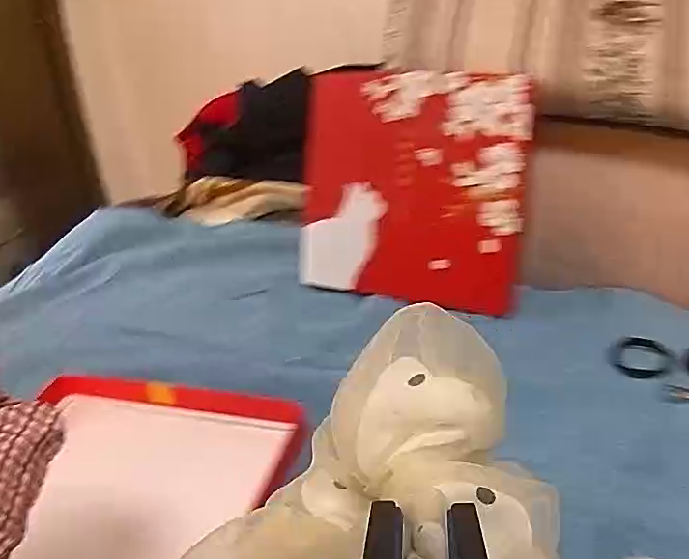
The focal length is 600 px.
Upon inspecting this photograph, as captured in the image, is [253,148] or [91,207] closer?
[253,148]

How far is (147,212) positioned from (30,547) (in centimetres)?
56.6

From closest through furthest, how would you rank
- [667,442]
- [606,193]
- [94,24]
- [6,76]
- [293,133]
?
[667,442]
[606,193]
[293,133]
[6,76]
[94,24]

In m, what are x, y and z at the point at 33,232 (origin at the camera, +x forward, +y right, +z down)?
(1.184, -0.689, -0.124)

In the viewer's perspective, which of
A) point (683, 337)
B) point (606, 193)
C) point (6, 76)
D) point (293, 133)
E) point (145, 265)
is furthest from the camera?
point (6, 76)

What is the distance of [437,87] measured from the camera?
54.8 cm

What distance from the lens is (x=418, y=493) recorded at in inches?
4.89

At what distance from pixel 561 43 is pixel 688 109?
0.455 ft

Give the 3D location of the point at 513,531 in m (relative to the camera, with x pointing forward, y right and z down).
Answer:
(0.105, 0.033, 0.049)

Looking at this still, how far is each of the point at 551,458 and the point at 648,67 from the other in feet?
1.22

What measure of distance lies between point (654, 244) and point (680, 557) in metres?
0.36

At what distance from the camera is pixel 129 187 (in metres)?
1.38

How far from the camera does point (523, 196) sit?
0.52 metres

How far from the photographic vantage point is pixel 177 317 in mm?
629

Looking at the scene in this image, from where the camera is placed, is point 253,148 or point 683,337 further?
point 253,148

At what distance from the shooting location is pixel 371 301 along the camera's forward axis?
0.60 m

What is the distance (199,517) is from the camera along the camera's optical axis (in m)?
0.37

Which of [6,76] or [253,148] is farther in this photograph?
[6,76]

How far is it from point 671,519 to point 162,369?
44.3 cm

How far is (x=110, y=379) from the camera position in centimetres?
49.7

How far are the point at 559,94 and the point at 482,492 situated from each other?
0.50 meters

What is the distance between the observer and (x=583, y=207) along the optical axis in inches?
22.84

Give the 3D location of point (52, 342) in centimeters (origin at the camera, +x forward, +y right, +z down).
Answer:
(62.9, -34.1, 6.2)
